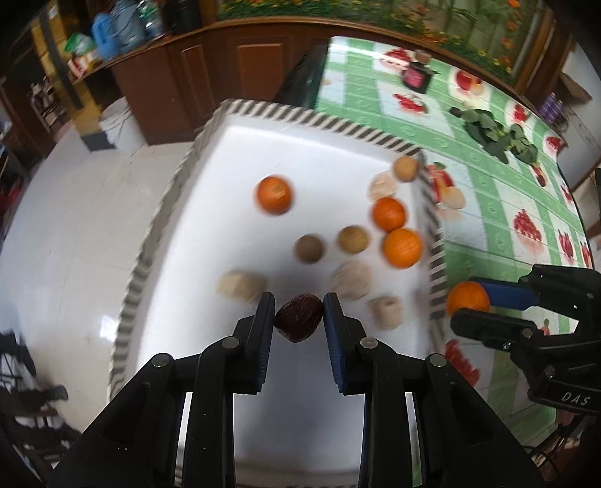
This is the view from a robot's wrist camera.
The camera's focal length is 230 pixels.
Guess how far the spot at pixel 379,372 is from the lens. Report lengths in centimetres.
6.3 cm
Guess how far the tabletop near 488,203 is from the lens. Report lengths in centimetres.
23.7 cm
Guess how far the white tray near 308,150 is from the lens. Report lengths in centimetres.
23.2 cm
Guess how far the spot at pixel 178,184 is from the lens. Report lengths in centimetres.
16.5 cm
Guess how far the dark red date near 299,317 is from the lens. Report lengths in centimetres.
11.4 cm
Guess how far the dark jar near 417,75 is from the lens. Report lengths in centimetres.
31.4 cm
